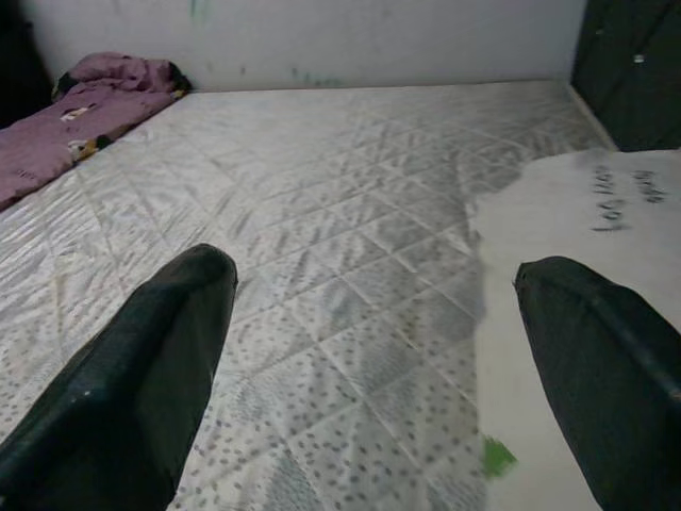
- range offset point x=108, y=159 behind point x=334, y=476: 70.8 cm
- point x=428, y=142 observed depth: 101.5 cm
- measured distance point x=334, y=476 to point x=69, y=164: 107.4 cm
- point x=279, y=470 z-depth: 43.3 cm
- lens-to-point x=628, y=301 distance: 7.3 cm
- point x=69, y=164 camera range: 110.4 cm
- 3D distance between point x=628, y=301 and point x=279, y=470: 43.1 cm
- sensor-to-point x=371, y=192 distance: 85.6 cm
